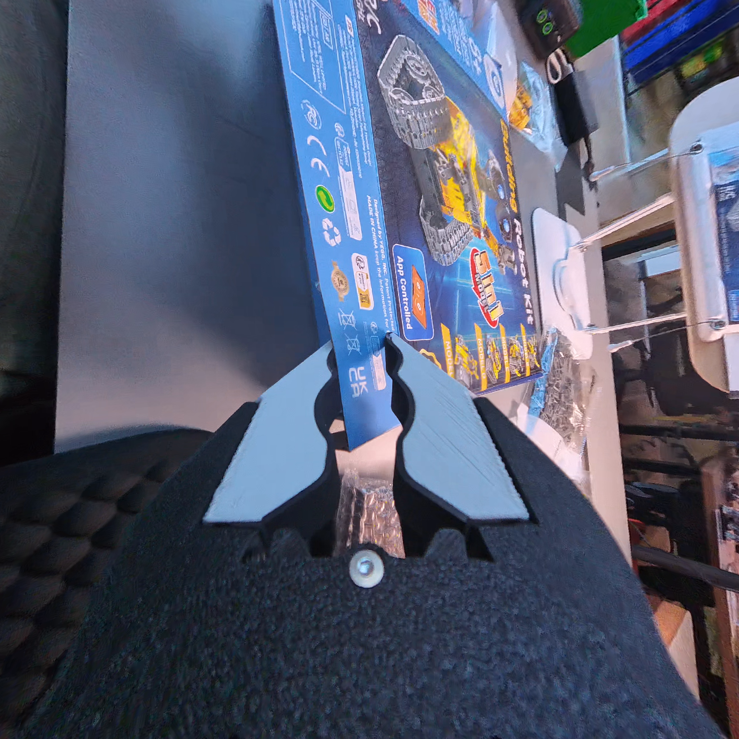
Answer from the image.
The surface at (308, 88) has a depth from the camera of 13.0 centimeters.
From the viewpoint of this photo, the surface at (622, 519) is 56.0 centimeters away.
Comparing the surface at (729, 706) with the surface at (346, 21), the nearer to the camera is the surface at (346, 21).
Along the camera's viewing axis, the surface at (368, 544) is 19.7 centimeters out.
